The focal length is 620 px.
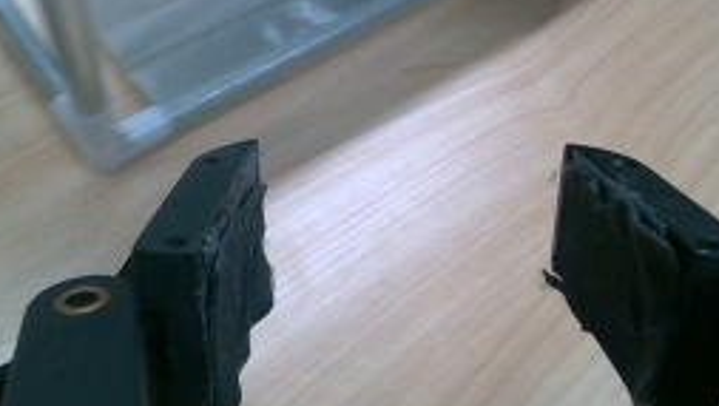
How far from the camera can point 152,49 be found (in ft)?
0.70

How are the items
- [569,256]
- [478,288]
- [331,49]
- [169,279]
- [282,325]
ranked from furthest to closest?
[331,49], [478,288], [282,325], [569,256], [169,279]

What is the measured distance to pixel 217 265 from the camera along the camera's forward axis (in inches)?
3.06

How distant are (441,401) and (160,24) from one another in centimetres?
16.2

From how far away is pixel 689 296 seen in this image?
0.07 metres

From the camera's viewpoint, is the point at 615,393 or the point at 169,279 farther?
the point at 615,393

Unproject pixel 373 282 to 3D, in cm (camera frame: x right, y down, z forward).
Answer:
(0.5, 2.6, 20.3)

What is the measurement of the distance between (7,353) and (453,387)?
0.13 metres

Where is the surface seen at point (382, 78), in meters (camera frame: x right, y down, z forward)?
(0.009, -0.049, 0.240)

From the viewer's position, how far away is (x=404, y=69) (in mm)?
244

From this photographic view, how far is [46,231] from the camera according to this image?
184 mm

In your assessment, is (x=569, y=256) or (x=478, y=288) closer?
(x=569, y=256)

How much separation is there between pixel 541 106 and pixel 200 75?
5.38 inches

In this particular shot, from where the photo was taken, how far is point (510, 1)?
277 millimetres

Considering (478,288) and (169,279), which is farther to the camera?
(478,288)

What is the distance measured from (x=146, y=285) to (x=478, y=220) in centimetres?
16.5

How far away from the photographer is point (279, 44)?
22.7 cm

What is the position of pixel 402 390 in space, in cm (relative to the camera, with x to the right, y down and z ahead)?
(1.3, 5.7, 19.1)

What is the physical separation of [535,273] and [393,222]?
5.4cm

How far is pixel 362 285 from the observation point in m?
0.20

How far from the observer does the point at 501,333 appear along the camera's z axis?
207 millimetres

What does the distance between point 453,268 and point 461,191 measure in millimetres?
30

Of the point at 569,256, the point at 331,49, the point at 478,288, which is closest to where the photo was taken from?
the point at 569,256
